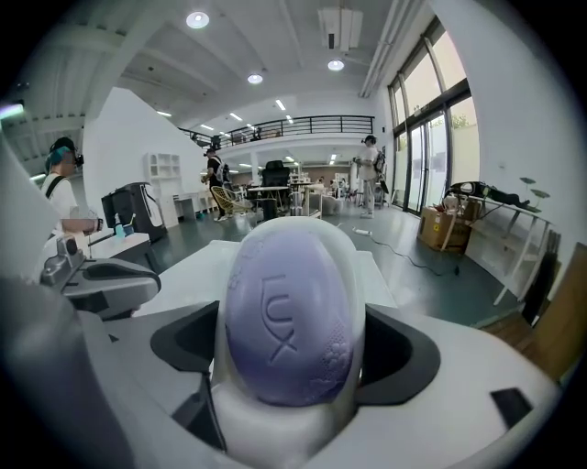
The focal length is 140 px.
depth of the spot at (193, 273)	349 mm.
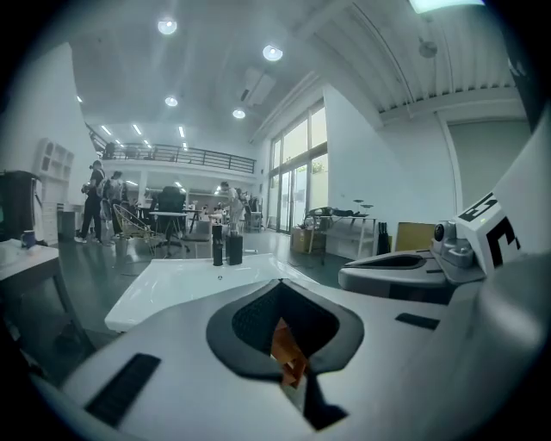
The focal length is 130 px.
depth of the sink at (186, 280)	379 mm.
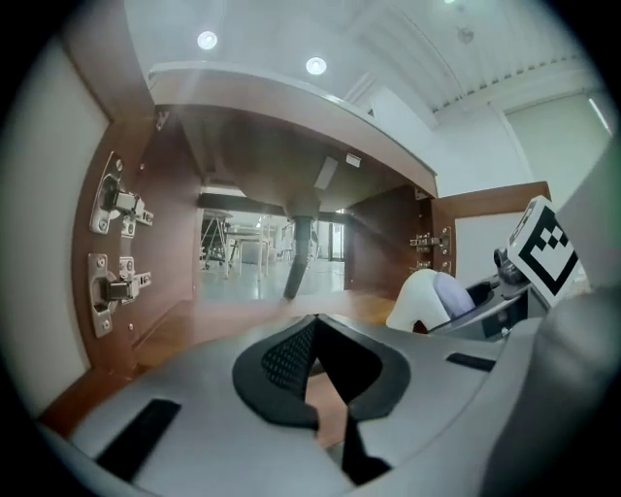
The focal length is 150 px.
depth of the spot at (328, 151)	226 mm.
